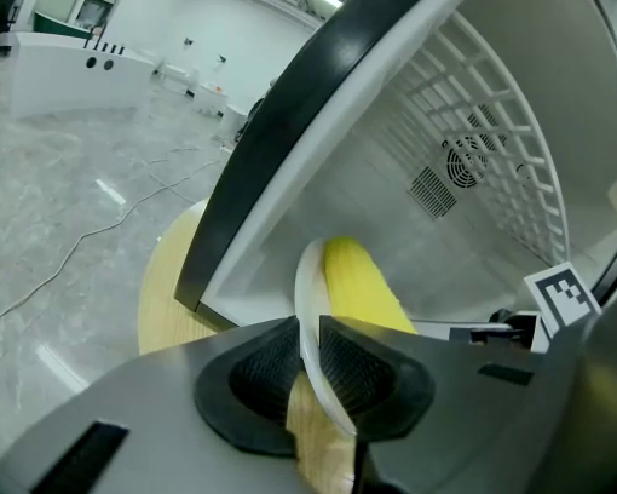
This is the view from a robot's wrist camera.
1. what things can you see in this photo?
a black gripper, a white plate, a yellow corn-like item, a white basket or rack, a black-and-white marker, a round wooden surface and a cable on the floor.
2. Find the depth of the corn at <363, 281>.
143 mm.
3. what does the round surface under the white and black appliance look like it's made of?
it looks like light-coloured wood.
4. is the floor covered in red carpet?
no, it's shiny grey
